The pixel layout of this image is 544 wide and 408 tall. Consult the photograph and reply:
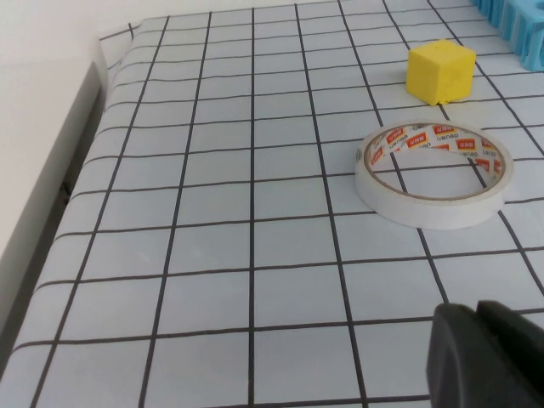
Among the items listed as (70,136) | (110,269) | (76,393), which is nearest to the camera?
(76,393)

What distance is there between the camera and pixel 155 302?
0.946 feet

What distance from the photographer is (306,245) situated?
0.315 metres

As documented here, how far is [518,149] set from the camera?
37.6cm

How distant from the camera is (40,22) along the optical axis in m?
0.654

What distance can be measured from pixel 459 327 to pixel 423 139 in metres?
0.302

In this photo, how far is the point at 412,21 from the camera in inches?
22.85

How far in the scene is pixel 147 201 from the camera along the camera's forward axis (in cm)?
36.0

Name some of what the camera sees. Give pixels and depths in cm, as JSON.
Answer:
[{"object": "tape roll", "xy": [433, 174], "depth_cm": 36.0}]

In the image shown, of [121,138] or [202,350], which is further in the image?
[121,138]

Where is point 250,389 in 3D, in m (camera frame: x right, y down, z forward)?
(-0.011, 0.084, 0.243)

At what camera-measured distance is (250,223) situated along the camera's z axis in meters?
0.334

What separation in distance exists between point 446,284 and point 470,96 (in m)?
0.220

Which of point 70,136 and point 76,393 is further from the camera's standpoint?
point 70,136

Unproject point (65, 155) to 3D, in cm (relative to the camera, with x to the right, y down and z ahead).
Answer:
(-21.7, -5.6, 54.1)

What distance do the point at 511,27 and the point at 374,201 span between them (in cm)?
30.1

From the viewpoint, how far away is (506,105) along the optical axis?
424mm

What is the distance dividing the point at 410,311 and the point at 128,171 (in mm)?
231
